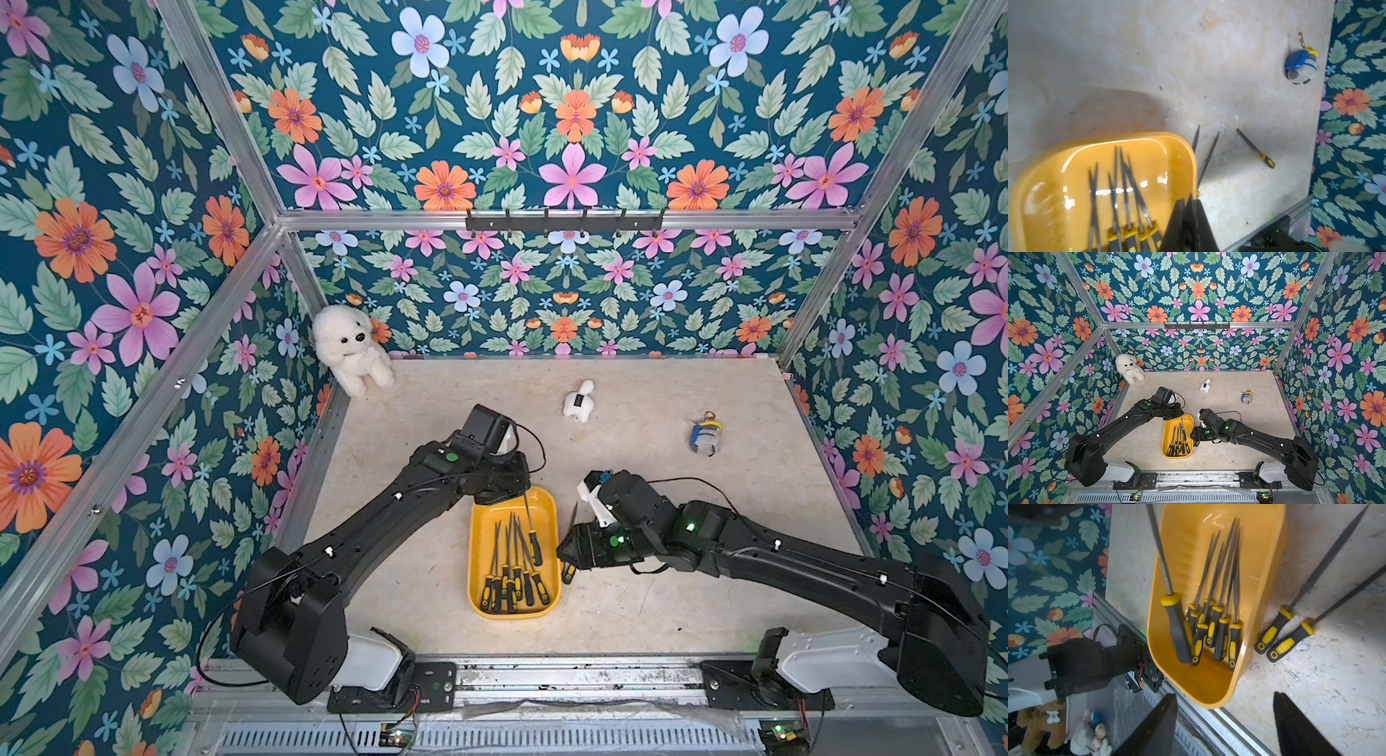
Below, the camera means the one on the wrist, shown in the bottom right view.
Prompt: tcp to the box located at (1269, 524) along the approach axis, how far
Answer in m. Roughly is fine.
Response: 0.15 m

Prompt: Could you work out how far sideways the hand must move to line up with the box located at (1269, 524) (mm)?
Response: right by 55 mm

